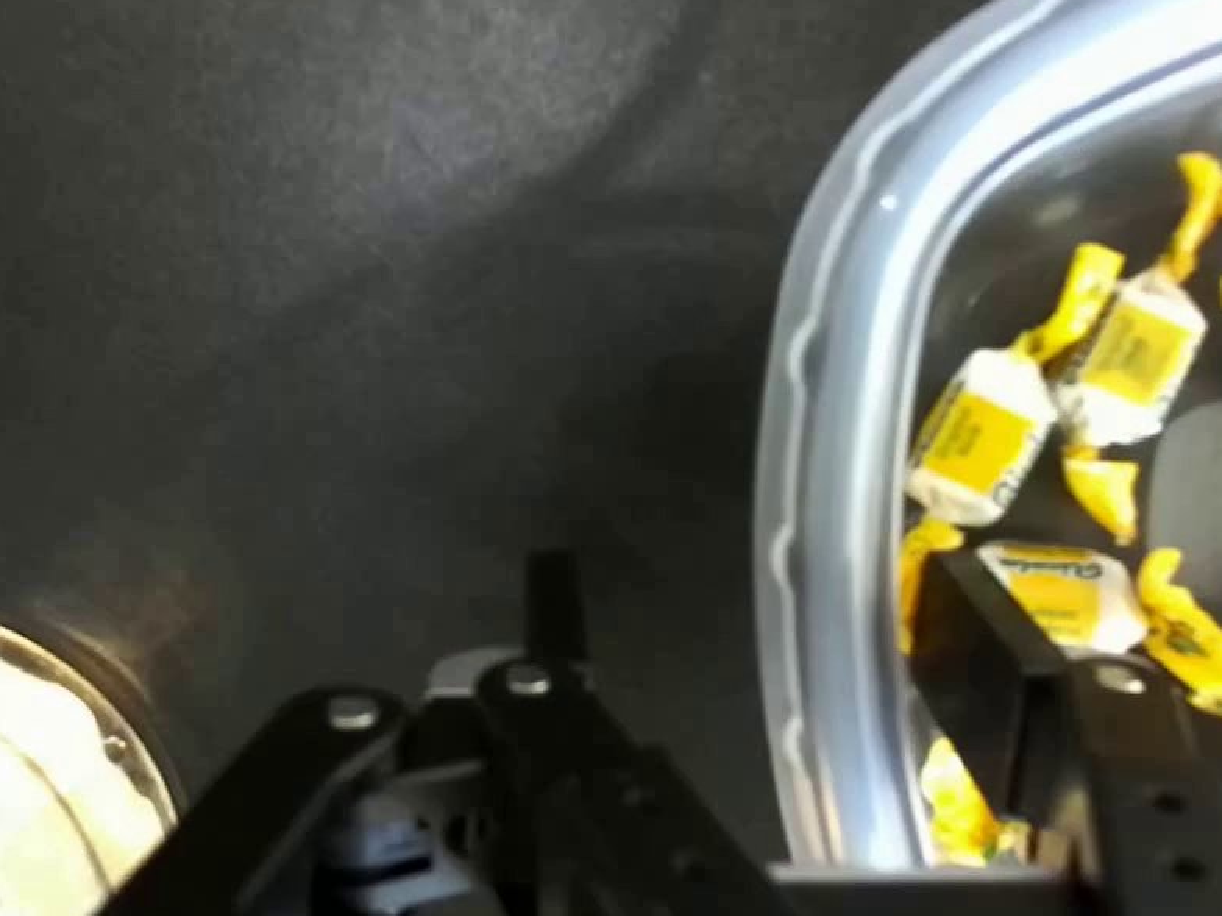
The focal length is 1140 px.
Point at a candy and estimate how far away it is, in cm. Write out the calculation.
Location: (1066, 584)
Edge pixels: (1034, 544), (1129, 648)
Size in the image = sqrt((1129 - 1034)^2 + (648 - 544)^2) = 141 px
Actual size ≈ 2.0 cm
Distance = focal length * actual size / size in the image = 1140 * 2.0 / 141 = 16.2 cm
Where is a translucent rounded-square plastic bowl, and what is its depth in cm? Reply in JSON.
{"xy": [1004, 150], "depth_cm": 12.2}
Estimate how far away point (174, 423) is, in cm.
18.9
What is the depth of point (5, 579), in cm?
19.8
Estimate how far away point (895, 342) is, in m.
0.125
